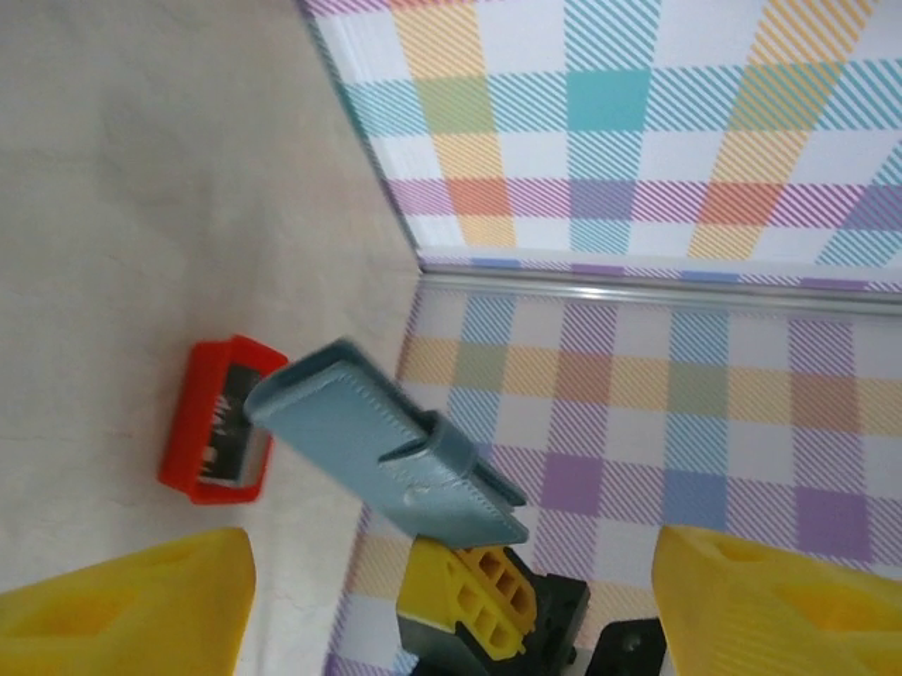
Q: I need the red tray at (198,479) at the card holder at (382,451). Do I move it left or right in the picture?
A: right
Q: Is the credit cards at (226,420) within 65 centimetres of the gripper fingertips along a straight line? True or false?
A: true
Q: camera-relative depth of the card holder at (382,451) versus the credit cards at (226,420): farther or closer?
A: closer
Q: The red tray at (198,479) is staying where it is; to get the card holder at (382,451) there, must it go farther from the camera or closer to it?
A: farther
